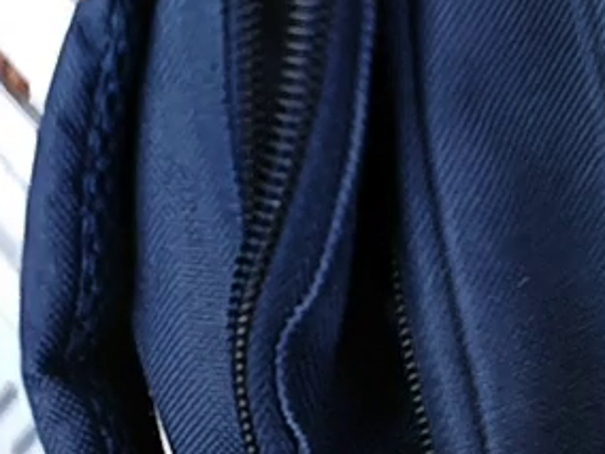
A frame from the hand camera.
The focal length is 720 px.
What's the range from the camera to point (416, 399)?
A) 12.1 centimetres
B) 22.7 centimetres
A) 12.1 centimetres
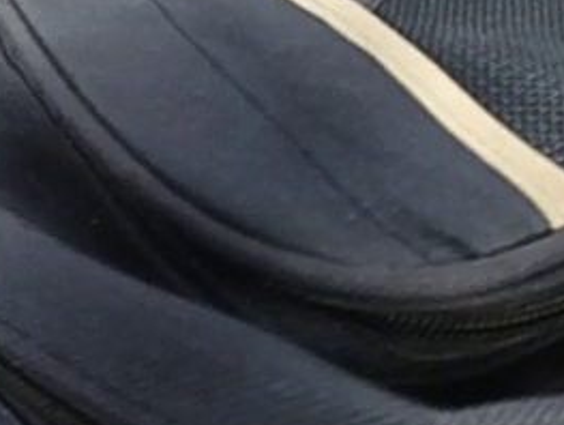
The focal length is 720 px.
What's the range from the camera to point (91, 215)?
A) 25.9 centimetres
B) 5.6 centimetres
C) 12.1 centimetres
C) 12.1 centimetres
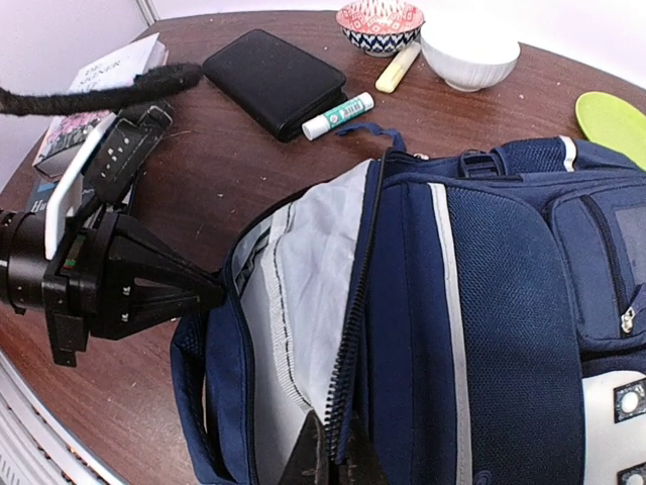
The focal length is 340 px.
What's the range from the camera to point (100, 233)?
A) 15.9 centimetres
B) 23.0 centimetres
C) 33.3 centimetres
A) 15.9 centimetres
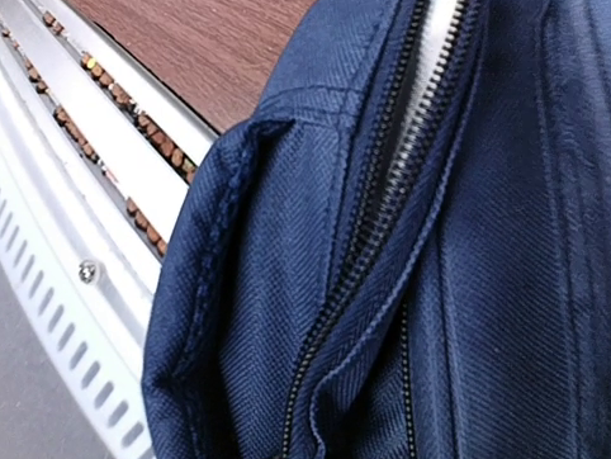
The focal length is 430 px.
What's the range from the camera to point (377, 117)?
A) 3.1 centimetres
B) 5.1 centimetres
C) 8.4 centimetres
C) 8.4 centimetres
